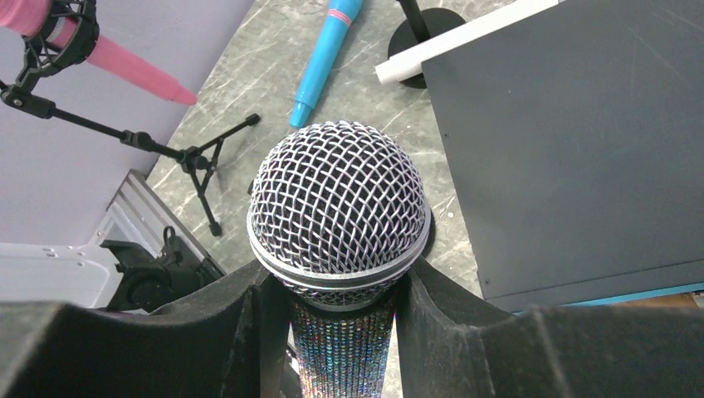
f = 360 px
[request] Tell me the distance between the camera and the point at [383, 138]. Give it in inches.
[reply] 4.0 inches
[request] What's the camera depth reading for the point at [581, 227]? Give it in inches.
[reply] 12.2 inches
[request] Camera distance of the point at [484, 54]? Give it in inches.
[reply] 15.2 inches
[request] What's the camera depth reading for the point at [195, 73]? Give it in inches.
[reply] 27.1 inches
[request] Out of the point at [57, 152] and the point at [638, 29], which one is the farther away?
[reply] the point at [57, 152]
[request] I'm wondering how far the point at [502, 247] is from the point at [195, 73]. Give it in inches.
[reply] 25.1 inches
